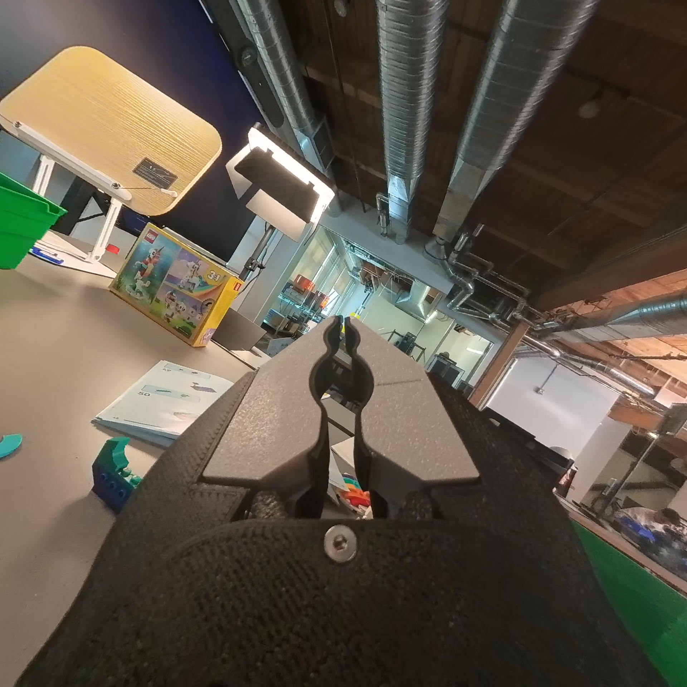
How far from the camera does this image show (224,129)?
173.5 cm

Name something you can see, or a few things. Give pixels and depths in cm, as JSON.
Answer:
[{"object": "open instruction booklet", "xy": [160, 401], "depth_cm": 28.6}, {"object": "lego box", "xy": [174, 286], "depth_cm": 50.0}]

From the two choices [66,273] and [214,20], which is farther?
[214,20]

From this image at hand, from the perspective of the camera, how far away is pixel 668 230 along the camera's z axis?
2.495 meters

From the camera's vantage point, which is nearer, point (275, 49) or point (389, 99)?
point (389, 99)

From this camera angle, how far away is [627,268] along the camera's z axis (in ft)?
9.326

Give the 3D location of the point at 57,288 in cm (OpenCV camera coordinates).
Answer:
(-40.3, -7.7, 40.7)

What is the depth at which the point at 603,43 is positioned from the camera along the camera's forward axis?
1.901 metres

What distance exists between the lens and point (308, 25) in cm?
287.9

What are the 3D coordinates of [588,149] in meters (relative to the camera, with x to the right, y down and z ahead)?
(2.180, -1.724, 2.565)

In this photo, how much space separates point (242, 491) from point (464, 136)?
3148 mm

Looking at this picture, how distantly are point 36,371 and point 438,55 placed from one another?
9.006 feet

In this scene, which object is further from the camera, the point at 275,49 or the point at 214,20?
the point at 275,49

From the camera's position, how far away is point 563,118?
244.2 cm

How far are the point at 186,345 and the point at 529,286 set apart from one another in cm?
561.8

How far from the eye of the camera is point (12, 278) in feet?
1.178

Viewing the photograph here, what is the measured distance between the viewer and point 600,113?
2.264m

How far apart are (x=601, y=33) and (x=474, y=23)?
876 millimetres
